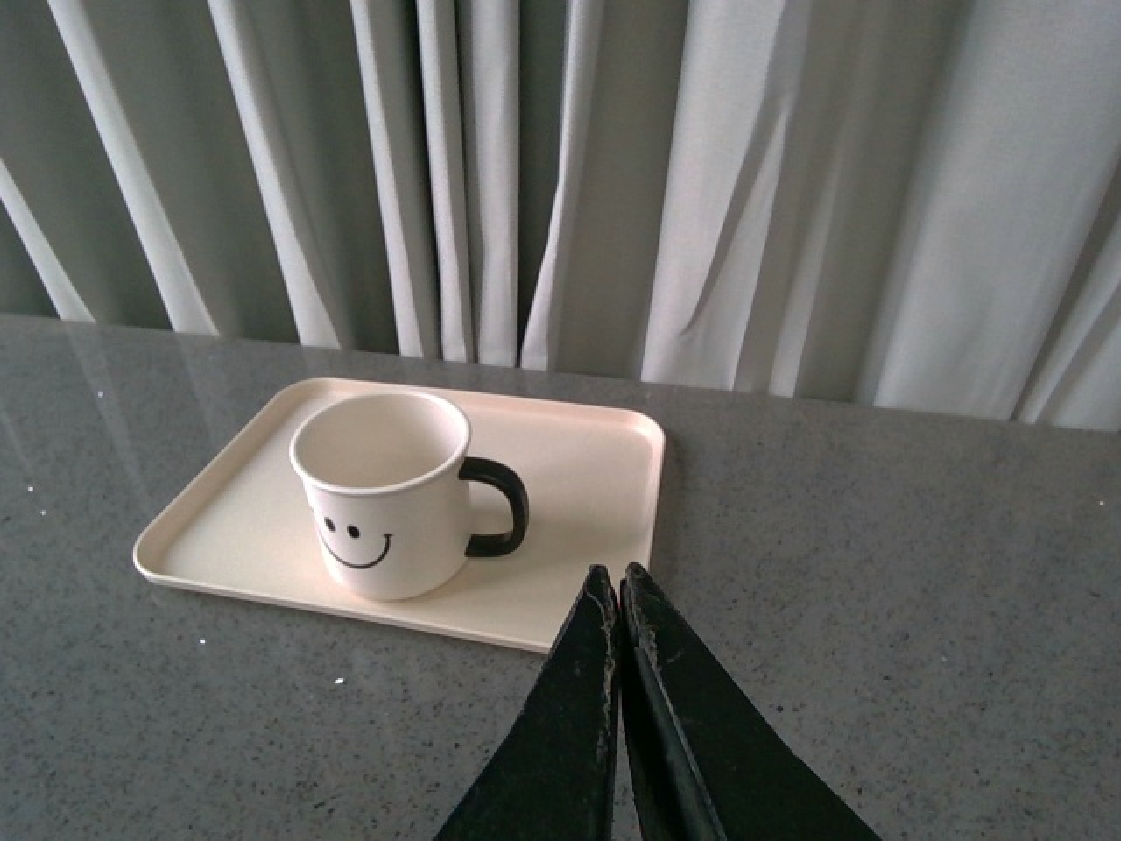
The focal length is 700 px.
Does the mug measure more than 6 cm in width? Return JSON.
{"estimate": true}
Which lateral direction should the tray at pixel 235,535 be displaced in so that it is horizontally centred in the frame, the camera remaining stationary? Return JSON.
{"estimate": "right"}
